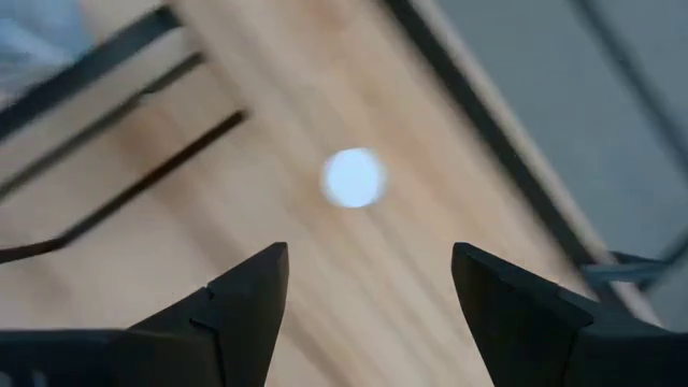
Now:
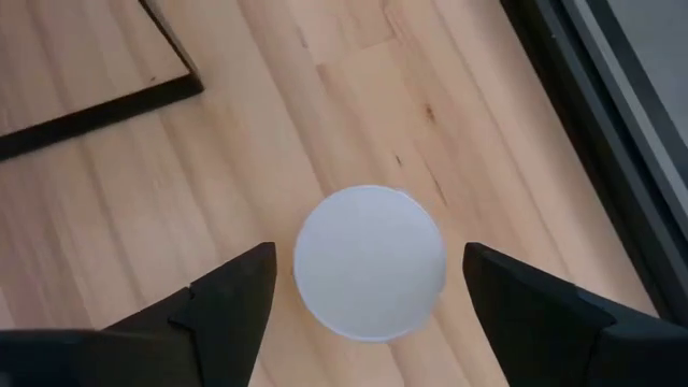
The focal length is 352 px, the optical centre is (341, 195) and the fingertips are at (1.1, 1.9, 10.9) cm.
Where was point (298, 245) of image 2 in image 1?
[327, 180]
